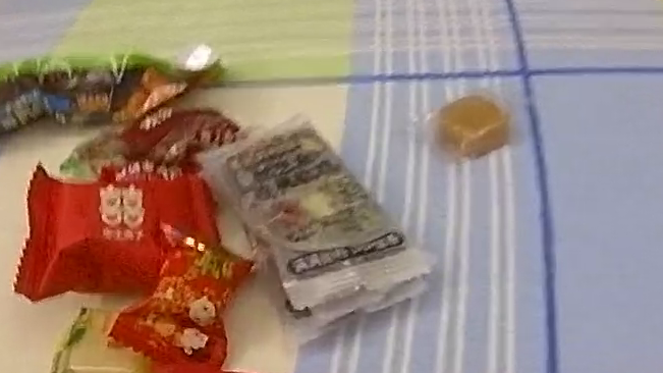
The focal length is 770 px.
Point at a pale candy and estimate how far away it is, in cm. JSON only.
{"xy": [94, 366], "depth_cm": 21.8}
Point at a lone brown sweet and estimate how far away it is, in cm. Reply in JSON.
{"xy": [471, 126], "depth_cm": 26.3}
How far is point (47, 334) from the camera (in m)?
0.242
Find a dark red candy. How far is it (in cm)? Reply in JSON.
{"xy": [180, 131], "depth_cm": 27.1}
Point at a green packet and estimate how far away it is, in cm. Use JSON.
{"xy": [53, 96], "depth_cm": 30.7}
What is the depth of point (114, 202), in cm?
23.6
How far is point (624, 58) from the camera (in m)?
0.289
